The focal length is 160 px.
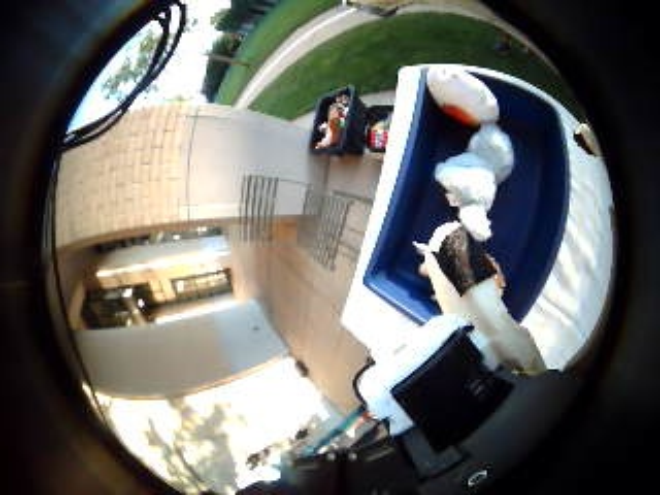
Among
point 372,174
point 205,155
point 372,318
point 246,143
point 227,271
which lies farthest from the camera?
point 227,271

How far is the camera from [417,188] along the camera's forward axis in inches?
9.10

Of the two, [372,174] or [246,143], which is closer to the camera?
[246,143]

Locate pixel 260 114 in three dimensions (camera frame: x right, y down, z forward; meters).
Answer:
(-0.509, -0.968, 0.902)

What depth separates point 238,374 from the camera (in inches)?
83.18

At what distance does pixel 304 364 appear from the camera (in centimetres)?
245.9

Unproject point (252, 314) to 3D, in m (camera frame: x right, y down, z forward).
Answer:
(-1.961, 1.841, 3.585)

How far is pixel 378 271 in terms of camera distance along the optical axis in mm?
266

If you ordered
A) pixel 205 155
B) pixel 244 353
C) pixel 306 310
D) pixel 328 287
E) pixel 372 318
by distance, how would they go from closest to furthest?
pixel 372 318
pixel 205 155
pixel 328 287
pixel 306 310
pixel 244 353

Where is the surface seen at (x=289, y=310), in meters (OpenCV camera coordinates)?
(-0.660, 1.140, 2.494)

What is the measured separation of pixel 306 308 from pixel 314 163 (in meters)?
1.819

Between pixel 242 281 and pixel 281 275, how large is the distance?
9.877 ft

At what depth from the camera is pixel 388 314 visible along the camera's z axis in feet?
1.098

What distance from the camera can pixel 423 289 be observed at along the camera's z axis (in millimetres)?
261

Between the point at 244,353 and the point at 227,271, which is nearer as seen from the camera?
the point at 244,353

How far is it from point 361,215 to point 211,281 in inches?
218.83

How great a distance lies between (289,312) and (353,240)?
6.156ft

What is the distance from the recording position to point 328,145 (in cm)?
108.0

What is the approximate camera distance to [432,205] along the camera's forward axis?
0.806ft

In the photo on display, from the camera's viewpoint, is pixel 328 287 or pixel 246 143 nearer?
pixel 246 143

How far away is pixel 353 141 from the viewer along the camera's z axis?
40.00 inches

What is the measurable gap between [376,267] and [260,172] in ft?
3.848

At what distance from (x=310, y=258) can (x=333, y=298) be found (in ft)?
1.764
